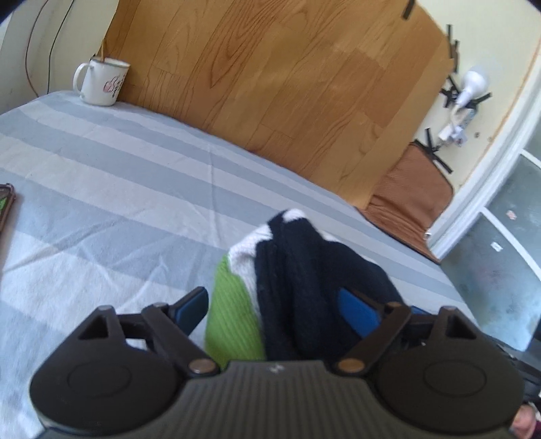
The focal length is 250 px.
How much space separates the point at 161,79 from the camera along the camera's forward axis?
15.21 inches

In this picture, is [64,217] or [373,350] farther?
[64,217]

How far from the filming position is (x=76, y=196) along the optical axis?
0.17 metres

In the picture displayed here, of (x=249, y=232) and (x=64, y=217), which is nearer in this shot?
(x=64, y=217)

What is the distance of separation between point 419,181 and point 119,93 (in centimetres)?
79.3

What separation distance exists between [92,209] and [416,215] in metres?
0.83

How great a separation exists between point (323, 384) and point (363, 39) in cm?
58.7

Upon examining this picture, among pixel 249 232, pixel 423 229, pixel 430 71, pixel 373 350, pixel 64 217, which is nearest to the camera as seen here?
pixel 373 350

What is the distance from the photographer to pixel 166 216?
0.23 meters

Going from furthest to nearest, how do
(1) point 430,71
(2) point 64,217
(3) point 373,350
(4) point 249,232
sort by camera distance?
1. (1) point 430,71
2. (4) point 249,232
3. (2) point 64,217
4. (3) point 373,350

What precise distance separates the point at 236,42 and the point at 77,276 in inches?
18.05

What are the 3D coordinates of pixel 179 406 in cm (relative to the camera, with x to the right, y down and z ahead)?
(-2.2, 3.9, 4.4)

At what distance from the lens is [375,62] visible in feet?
1.40

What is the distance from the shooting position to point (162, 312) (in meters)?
0.09

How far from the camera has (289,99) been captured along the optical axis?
46.8 cm

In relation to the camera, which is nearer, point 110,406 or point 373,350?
point 110,406

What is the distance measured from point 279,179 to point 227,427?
455 millimetres

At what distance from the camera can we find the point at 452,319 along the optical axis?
0.07 metres

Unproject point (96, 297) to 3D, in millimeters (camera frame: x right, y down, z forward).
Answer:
(-118, 43, 131)

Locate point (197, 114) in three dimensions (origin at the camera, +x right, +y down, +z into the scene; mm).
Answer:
(-159, -237, 452)

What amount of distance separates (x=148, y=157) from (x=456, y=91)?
0.76 metres

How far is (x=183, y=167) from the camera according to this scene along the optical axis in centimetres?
31.6

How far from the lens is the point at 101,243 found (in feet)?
0.53
